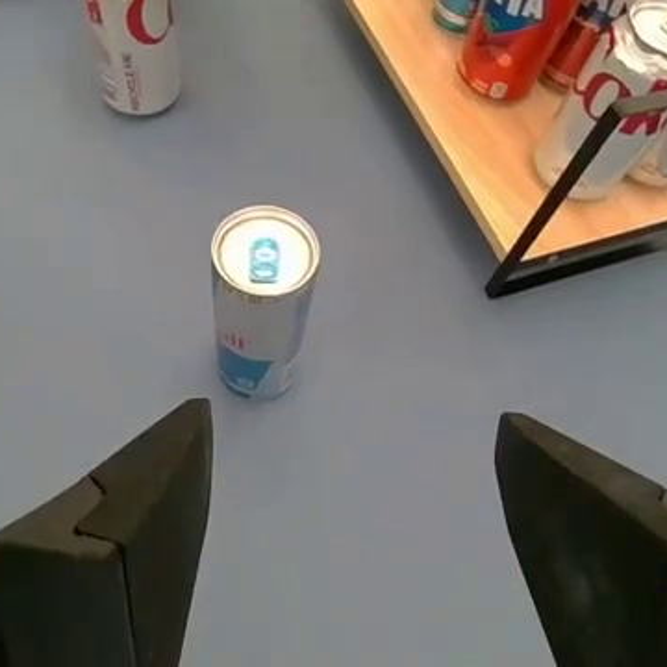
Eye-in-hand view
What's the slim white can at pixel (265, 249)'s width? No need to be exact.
5 cm
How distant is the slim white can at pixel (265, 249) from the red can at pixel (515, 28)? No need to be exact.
28 cm
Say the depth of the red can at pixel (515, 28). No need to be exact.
43 cm
